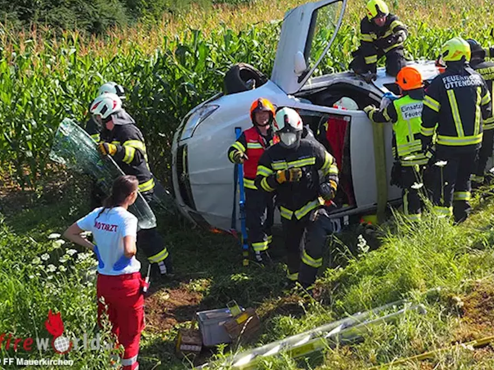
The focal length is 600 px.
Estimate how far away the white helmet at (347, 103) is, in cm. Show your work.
Edges: (333, 105), (358, 107)
Physical size ≈ 25.9 cm
Size in the image = √((358 − 333)² + (107 − 105)²) = 25 px
Distance from the camera = focal length × physical size ÷ size in the image = 600 × 25.9 ÷ 25 = 621.6 cm
